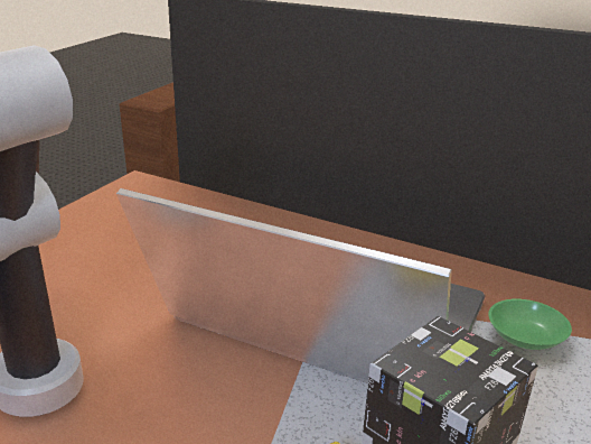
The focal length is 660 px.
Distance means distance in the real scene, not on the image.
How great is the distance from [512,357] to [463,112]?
63.4 cm

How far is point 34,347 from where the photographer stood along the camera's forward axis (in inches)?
24.05

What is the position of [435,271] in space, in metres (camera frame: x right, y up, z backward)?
(0.108, -0.039, -0.517)

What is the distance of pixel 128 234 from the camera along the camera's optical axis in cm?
96.1

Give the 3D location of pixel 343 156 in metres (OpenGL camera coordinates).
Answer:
(0.079, 0.109, -1.123)

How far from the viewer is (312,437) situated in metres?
0.617

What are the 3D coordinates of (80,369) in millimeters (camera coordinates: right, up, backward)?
(-221, -151, -656)

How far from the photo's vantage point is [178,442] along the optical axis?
605 millimetres

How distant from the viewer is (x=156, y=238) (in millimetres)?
661

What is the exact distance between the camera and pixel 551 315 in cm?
77.9

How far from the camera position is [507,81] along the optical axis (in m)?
0.951

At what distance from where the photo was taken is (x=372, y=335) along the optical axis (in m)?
0.619

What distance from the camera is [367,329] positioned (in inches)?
24.16
